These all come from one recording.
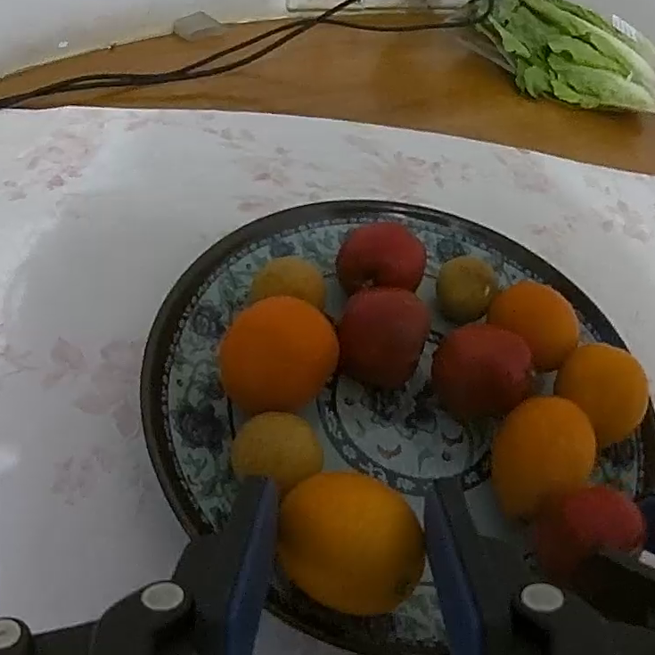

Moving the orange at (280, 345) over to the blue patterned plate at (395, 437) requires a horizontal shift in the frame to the right.
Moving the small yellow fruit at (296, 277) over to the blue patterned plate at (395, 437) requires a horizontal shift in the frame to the right.
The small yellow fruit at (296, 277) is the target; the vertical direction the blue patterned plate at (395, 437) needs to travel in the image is up.
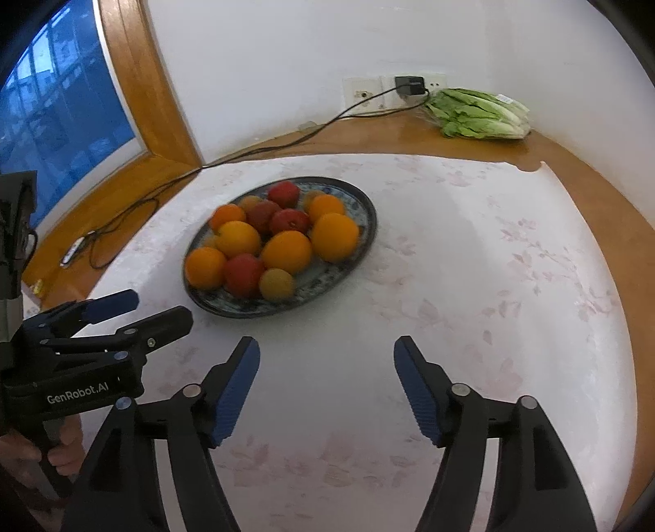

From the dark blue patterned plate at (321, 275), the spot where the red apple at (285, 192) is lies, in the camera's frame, 35 mm left, 77 mm up and 46 mm forward.
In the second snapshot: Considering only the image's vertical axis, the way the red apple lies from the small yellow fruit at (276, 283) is up.
